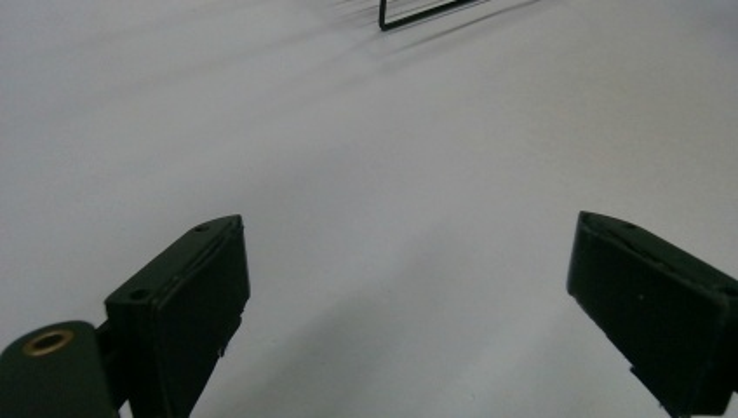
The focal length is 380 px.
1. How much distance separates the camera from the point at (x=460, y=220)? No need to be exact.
7 inches
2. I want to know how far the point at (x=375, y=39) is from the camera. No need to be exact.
10 inches
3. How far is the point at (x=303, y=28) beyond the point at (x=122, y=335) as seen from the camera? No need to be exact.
8 inches
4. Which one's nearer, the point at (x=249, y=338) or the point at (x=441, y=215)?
the point at (x=249, y=338)
